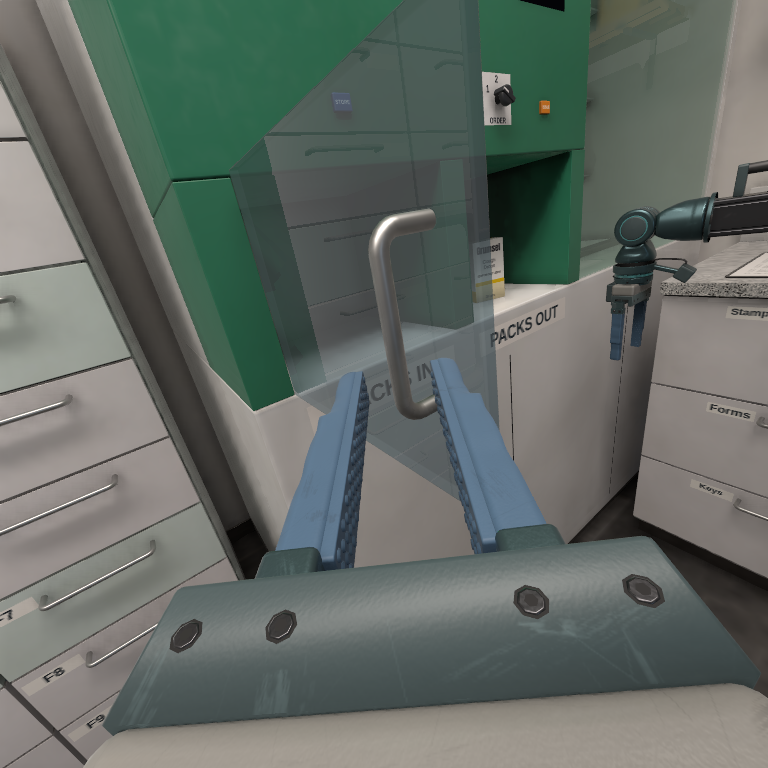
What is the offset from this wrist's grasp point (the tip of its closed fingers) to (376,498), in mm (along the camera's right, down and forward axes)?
(-20, 206, 471)

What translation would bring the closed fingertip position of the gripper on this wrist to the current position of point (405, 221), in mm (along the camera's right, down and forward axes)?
(3, -75, -1)

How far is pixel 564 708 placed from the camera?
40 millimetres

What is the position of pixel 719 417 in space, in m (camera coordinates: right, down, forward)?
(0.858, 0.086, 0.914)

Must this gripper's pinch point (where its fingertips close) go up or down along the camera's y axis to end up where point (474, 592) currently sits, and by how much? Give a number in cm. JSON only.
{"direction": "down", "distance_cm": 3.2}

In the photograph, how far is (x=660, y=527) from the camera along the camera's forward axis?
114.5 centimetres

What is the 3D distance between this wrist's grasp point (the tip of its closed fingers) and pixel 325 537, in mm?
96

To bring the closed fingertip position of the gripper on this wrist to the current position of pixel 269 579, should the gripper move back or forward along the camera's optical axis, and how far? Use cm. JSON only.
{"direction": "back", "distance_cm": 10.7}

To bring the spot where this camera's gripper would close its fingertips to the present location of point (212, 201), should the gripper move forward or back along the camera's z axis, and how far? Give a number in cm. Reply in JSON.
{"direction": "forward", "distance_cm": 22.3}

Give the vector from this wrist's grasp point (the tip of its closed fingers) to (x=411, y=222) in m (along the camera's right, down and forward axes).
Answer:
(0.006, -0.075, 0.001)

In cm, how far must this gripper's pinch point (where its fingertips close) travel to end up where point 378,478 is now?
49.2

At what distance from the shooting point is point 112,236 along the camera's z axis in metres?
1.113

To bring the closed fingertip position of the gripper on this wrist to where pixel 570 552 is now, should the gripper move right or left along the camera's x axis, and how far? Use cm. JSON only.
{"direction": "right", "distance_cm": 2.2}

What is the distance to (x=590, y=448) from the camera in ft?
3.681

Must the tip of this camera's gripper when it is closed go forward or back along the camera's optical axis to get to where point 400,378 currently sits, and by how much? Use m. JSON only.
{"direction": "forward", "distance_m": 0.021}

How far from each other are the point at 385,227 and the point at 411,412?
0.095m

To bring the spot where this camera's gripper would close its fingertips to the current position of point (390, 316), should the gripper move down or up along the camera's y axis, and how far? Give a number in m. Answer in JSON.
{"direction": "up", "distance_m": 0.032}

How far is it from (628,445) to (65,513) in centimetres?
161.6

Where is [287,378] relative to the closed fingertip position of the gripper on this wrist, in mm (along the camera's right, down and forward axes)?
(-139, -6, 321)
